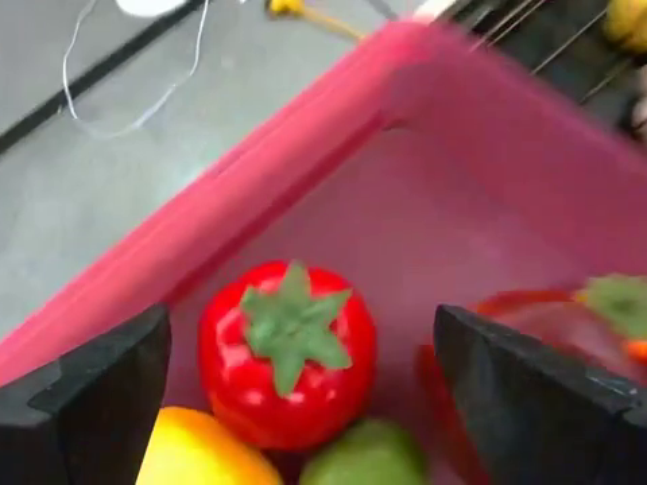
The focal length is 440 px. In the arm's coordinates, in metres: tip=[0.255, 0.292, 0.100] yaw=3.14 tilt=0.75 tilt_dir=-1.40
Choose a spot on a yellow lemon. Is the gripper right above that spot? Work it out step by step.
Yellow lemon: at (197, 456)
Spot straight below the gripper: (314, 345)
Error right in the image ≈ -0.043 m
Error up in the image ≈ -0.034 m
Image right, in the arm's axes = (cos(yaw), sin(yaw)) = (cos(3.14), sin(3.14)) = (-1.000, 0.002)
Image up, in the arm's axes = (-sin(yaw), cos(yaw)) = (-0.002, -1.000)
Move = error right * image right + error up * image up = -0.043 * (-1.000, 0.002) + (-0.034) * (-0.002, -1.000) = (0.043, 0.034) m
New position = tip + move = (0.255, 0.292) + (0.043, 0.034) = (0.298, 0.326) m
Length of the move = sqrt(0.043^2 + 0.034^2) = 0.055 m
Lined up (within 0.02 m)? 0.055 >= 0.02, so no
